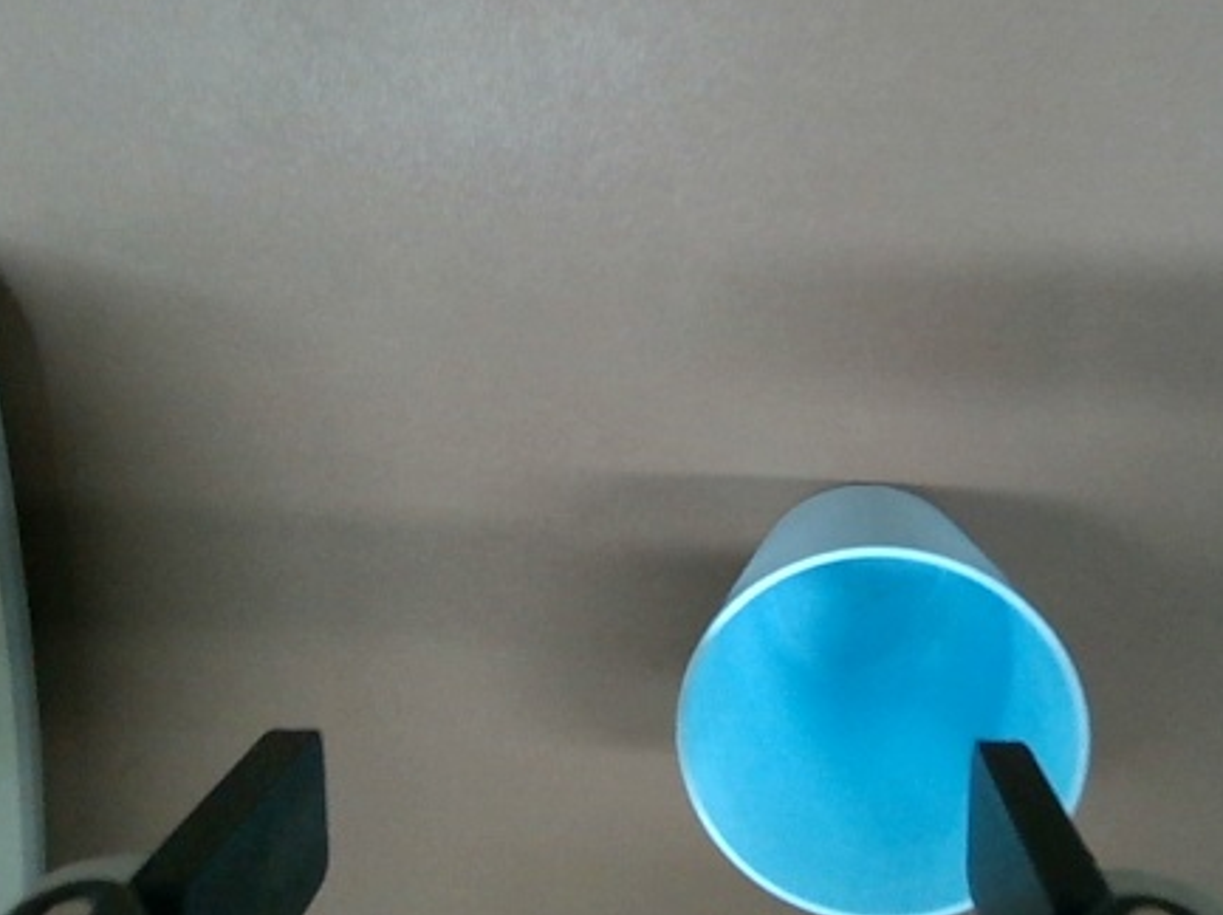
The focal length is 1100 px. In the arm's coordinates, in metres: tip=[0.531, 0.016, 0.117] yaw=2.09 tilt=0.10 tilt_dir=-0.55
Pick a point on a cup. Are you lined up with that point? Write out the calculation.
Cup: pixel (868, 648)
Where the gripper would land: (721, 557)
Error right in the image ≈ 0.038 m
Error up in the image ≈ -0.024 m
Image right, in the arm's axes = (cos(yaw), sin(yaw)) = (cos(2.09), sin(2.09)) = (-0.496, 0.868)
Image up, in the arm's axes = (-sin(yaw), cos(yaw)) = (-0.868, -0.496)
Move = error right * image right + error up * image up = 0.038 * (-0.496, 0.868) + (-0.024) * (-0.868, -0.496) = (0.002, 0.045) m
New position = tip + move = (0.531, 0.016) + (0.002, 0.045) = (0.533, 0.061) m
Distance to move = sqrt(0.002^2 + 0.045^2) = 0.045 m
Lined up (within 0.02 m)? 0.045 >= 0.02, so no
